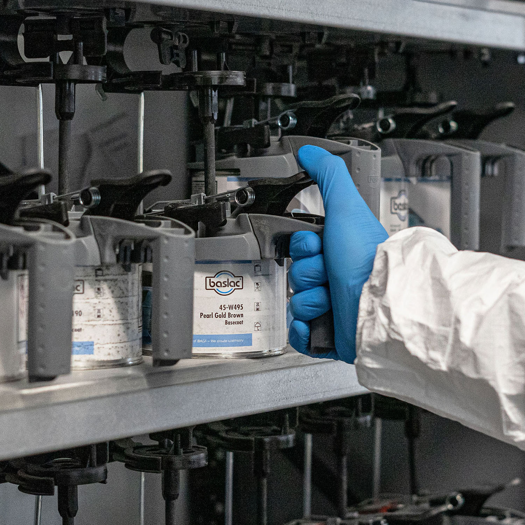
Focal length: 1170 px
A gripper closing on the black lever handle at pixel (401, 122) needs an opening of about 2.8 centimeters.
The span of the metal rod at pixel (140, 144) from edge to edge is 0.5 centimeters.
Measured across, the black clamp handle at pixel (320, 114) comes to 2.8 centimeters.
